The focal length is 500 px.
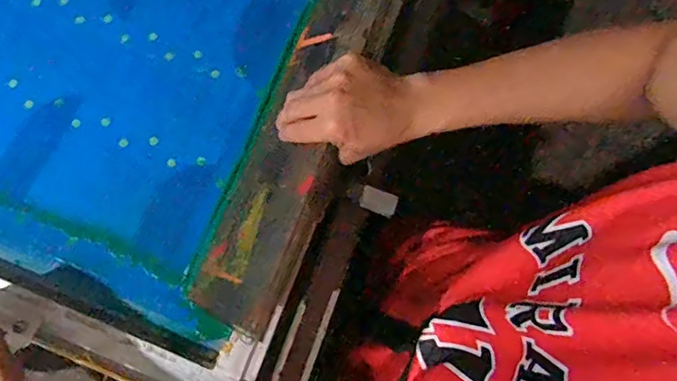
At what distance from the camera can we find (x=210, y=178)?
53.0 centimetres

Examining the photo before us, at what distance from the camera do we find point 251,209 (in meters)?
0.481

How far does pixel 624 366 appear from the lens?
0.262 metres

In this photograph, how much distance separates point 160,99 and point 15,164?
16.7cm

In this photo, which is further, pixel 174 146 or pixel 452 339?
pixel 174 146

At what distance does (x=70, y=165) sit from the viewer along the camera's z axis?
516 millimetres

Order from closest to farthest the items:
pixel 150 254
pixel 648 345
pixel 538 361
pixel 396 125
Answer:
pixel 648 345 < pixel 538 361 < pixel 396 125 < pixel 150 254

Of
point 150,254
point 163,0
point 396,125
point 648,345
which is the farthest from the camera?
point 163,0

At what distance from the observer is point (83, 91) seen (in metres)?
0.525

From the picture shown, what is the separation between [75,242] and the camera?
0.499 metres

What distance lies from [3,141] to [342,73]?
0.379m

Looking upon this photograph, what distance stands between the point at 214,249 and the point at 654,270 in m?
0.360

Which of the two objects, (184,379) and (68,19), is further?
(68,19)

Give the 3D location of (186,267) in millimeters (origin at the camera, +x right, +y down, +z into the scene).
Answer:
(-157, 77, 509)

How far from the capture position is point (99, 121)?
0.524m

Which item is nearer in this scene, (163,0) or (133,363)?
(133,363)

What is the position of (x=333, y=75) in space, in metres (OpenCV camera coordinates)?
(-0.007, -0.102, 0.436)

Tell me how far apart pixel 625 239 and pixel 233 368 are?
1.127 ft

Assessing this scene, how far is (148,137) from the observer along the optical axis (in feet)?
1.731

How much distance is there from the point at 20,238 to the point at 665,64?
586 millimetres

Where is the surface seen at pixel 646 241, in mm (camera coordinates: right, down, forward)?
(155, 24, 276)

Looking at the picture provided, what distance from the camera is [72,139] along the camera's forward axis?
52.0 centimetres

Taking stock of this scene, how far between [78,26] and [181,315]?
0.348 metres
